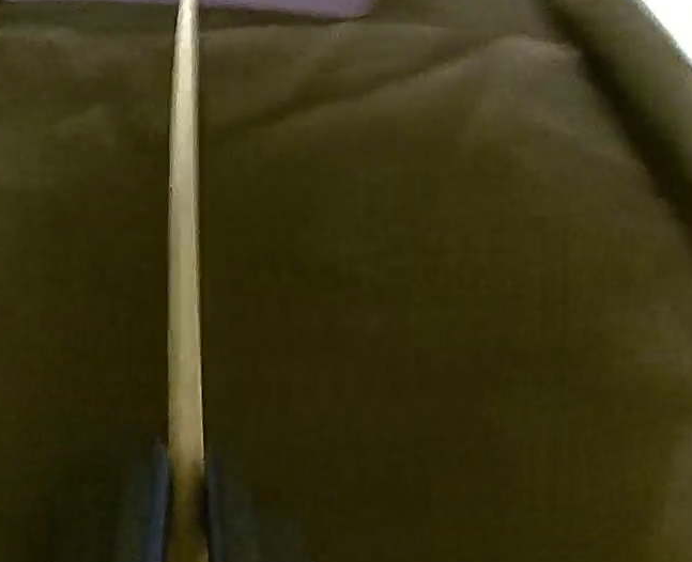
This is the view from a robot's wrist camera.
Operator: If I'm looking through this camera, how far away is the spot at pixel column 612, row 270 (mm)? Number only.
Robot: 219
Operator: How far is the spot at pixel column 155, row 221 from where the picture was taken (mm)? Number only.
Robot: 188
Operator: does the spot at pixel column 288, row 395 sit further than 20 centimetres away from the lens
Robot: no
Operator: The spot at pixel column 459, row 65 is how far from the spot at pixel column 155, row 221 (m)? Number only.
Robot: 0.149
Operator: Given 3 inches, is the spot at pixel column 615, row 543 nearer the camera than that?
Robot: no
